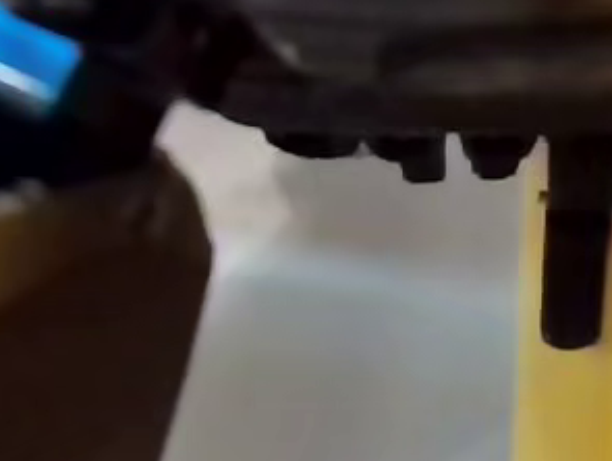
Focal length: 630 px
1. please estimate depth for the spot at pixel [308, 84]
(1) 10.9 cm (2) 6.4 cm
(2) 6.4 cm
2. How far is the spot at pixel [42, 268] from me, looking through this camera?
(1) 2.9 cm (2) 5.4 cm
(2) 5.4 cm
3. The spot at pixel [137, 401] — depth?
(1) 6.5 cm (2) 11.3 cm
(1) 6.5 cm
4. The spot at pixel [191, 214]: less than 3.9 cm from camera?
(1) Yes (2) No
(2) No
